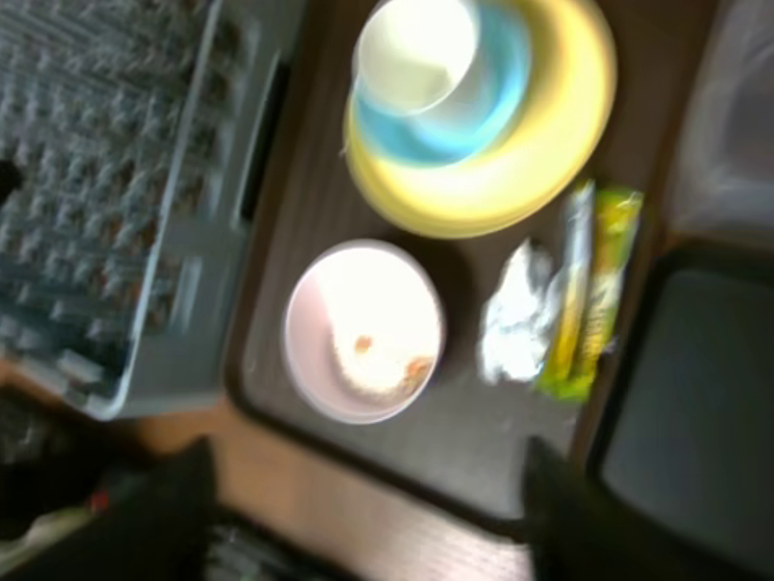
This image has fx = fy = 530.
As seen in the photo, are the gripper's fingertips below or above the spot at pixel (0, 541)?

In the photo, the gripper's fingertips are above the spot at pixel (0, 541).

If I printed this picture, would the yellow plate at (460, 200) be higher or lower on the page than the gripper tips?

In the picture, the yellow plate at (460, 200) appears higher than the gripper tips.

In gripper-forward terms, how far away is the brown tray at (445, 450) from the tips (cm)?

Around 21.9 centimeters forward.

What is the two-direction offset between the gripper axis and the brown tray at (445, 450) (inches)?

To center the brown tray at (445, 450) on the tool axis, the gripper moves 2.2 inches to the right and 7.4 inches down.

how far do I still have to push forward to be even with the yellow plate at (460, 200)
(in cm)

Estimated 29.6 centimeters.

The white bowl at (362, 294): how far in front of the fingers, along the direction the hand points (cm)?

Looks like 28.5 centimeters.

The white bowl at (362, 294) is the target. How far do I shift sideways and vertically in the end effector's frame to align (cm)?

To center the white bowl at (362, 294) on the tool axis, the gripper moves 0.3 centimeters to the left and 9.8 centimeters down.

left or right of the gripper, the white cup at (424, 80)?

From what I can see, right.

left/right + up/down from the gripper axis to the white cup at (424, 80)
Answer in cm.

The alignment correction needed for the white cup at (424, 80) in the tool frame is 3.4 centimeters to the right and 5.4 centimeters up.

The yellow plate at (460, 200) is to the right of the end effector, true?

Yes

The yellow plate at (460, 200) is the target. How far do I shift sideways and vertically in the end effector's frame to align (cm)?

Move the gripper 6.7 centimeters to the right and 2.8 centimeters down.

